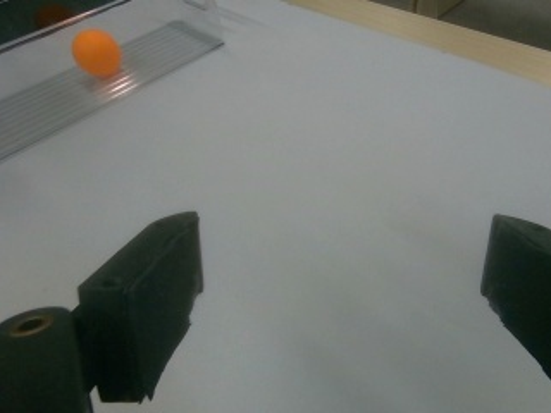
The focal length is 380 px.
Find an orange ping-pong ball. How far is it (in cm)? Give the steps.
Location: (97, 49)
Endpoints: (97, 30), (97, 74)
Span in pixels = 74 − 30 = 44 px
Physical span ≈ 3.9 cm
Distance from the camera = focal length × physical span / span in pixels = 380 × 3.9 / 44 = 33.7 cm
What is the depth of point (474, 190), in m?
0.239
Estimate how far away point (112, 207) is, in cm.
25.4
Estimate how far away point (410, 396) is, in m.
0.166
